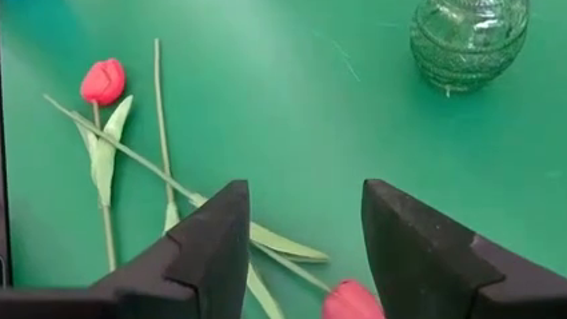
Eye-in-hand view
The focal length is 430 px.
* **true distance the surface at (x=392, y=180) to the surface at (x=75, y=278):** 22.9 centimeters
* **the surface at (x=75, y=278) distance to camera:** 30.1 centimeters
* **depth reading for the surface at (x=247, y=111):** 35.0 centimeters
